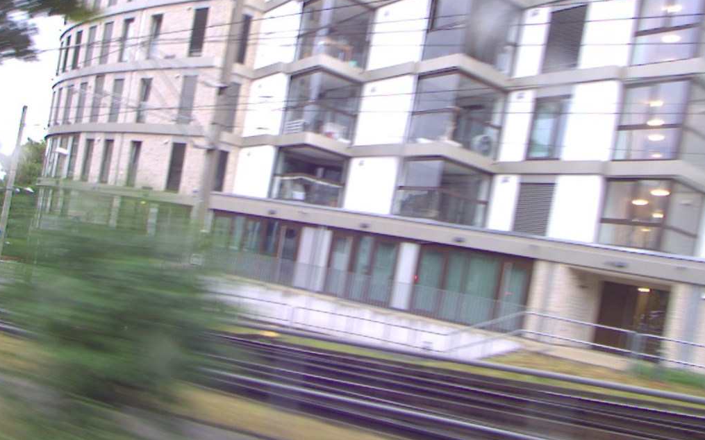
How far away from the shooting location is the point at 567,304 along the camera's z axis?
21.4 m

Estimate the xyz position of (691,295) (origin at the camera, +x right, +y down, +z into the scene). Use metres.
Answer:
(9.60, 2.08, 19.85)

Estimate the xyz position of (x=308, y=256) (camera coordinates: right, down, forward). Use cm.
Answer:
(-168, 134, 2568)

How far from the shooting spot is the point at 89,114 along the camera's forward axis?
35.1 metres

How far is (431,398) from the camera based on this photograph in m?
10.3

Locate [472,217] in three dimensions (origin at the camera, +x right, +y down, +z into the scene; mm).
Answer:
(4557, -49, 26600)

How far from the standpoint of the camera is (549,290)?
21375 mm

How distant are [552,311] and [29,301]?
785 inches

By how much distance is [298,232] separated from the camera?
1020 inches

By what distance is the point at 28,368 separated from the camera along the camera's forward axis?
695 centimetres

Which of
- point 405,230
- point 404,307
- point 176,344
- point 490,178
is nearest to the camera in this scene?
point 176,344

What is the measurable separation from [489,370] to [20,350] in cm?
1066

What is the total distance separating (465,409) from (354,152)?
18.0 metres

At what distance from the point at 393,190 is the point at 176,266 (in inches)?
872

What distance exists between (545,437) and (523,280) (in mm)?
14253

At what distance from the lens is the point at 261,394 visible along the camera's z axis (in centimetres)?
866

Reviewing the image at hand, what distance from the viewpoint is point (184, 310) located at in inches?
125

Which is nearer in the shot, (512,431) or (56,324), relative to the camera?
(56,324)

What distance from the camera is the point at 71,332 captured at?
3.44 metres

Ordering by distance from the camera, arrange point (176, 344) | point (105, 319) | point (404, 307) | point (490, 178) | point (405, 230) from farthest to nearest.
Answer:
point (490, 178)
point (405, 230)
point (404, 307)
point (176, 344)
point (105, 319)

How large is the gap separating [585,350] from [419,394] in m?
11.1

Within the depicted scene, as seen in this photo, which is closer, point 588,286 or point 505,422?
point 505,422

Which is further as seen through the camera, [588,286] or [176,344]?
[588,286]
